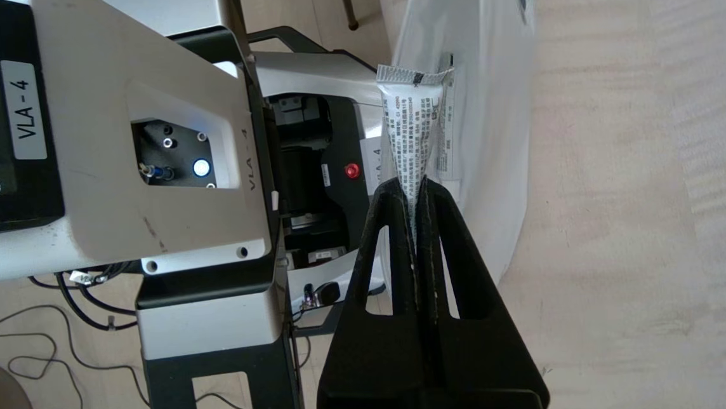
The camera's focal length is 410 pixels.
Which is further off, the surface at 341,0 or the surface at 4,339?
The surface at 4,339.
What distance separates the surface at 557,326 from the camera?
20.5 cm.
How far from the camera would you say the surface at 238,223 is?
36.2 cm.
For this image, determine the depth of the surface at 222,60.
43.4 cm.
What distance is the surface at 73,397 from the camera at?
131.7 cm.
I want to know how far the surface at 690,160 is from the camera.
19.7 cm.
